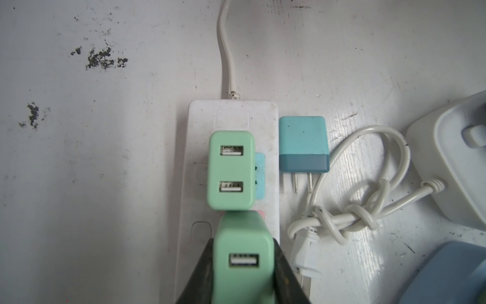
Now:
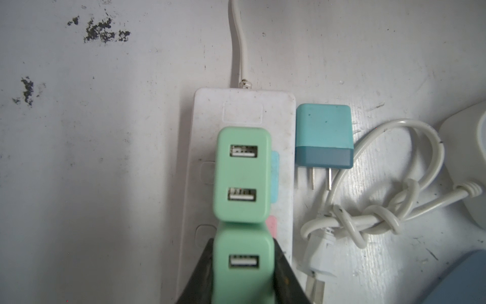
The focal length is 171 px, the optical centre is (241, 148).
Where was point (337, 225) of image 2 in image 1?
[318, 224]
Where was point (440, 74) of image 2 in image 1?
[403, 84]
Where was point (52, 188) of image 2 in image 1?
[54, 205]
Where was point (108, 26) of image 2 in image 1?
[108, 54]
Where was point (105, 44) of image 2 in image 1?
[105, 70]
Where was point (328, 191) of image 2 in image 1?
[310, 193]
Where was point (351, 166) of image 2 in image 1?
[328, 170]
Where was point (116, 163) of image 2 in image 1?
[115, 178]
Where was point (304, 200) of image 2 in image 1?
[290, 203]
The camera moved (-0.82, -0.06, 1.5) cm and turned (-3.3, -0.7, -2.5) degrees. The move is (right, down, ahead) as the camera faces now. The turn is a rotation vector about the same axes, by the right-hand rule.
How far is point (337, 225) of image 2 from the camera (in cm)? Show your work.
Same point in image 1: (318, 224)
Lens distortion: small
Corrected for the turn = (318, 224) rotated by (3.3, 0.7, 2.5) degrees = (316, 216)
Disparity in x = 316 − 337 = -21 px
Pixels from centre = 316 − 241 = 75 px
Depth = (focal length × move right − pixels from centre × move ahead) ÷ disparity = (171 × (-0.82) − 75 × 1.5) ÷ (-21) = (-140.22 − 112.5) ÷ (-21) = -252.72 ÷ (-21) = 12.0 cm
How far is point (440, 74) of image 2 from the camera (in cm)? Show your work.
Same point in image 1: (403, 84)
Lens distortion: small
Corrected for the turn = (403, 84) rotated by (3.3, 0.7, 2.5) degrees = (414, 79)
Disparity in x = 414 − 440 = -26 px
Pixels from centre = 414 − 241 = 173 px
Depth = (focal length × move right − pixels from centre × move ahead) ÷ disparity = (171 × (-0.82) − 173 × 1.5) ÷ (-26) = (-140.22 − 259.5) ÷ (-26) = -399.72 ÷ (-26) = 15.4 cm
